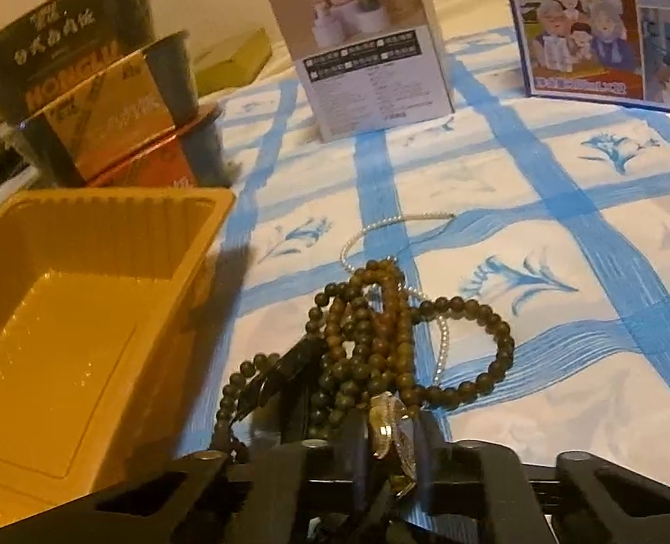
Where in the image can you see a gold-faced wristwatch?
(391, 429)

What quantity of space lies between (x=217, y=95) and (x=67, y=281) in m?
0.609

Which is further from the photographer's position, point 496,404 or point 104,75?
point 104,75

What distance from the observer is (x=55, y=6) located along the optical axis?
335 millimetres

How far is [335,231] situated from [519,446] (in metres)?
0.215

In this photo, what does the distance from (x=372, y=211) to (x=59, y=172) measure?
12.30 inches

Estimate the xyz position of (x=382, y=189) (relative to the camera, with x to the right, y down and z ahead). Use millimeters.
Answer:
(36, -64, 373)

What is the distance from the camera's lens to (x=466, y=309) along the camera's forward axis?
0.237m

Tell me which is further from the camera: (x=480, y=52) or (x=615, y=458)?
(x=480, y=52)

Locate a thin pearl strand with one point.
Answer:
[391,227]

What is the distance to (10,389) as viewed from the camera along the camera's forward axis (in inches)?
11.42

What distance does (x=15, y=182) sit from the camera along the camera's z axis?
30.07 inches

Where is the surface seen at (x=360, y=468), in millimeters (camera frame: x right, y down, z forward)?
(4, 38, 90)

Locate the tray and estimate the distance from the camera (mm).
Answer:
(34,351), 319 mm

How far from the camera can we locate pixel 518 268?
249 millimetres

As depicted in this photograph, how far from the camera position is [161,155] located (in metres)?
0.440

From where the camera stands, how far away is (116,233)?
1.198ft

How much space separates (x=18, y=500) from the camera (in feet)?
0.728

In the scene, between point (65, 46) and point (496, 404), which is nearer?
point (496, 404)

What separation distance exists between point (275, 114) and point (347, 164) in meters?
0.289
